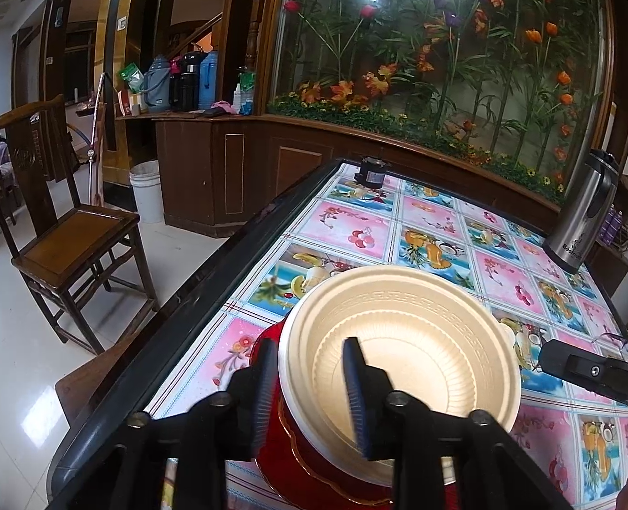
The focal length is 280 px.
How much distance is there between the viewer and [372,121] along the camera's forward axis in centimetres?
126.7

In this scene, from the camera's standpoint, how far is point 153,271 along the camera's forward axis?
4.321ft

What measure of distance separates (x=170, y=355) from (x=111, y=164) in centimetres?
214.0

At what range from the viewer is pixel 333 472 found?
0.419ft

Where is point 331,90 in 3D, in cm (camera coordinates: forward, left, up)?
(122.2, -9.1, 81.9)

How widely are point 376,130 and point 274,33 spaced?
0.740 meters

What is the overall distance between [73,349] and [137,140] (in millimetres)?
1453

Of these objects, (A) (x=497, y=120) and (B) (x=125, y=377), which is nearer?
(B) (x=125, y=377)

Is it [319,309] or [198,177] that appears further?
[198,177]

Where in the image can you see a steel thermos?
(582,216)

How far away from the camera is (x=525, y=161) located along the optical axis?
111.9 cm

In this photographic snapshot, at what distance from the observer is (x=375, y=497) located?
11.7cm

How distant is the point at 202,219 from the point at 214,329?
147.0 cm

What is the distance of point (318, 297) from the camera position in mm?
169

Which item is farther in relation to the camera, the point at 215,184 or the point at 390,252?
the point at 215,184

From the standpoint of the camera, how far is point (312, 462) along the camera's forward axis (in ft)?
0.431

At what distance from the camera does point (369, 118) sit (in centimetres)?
126.2

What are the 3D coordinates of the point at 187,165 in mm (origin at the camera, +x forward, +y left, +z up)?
(1414, 707, 513)

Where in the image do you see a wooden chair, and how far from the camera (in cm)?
(68, 243), 68.6 cm

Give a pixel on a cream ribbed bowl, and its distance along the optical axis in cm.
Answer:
(414, 361), 17.4 cm

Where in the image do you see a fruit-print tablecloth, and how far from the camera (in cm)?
(436, 229), 49.0 cm
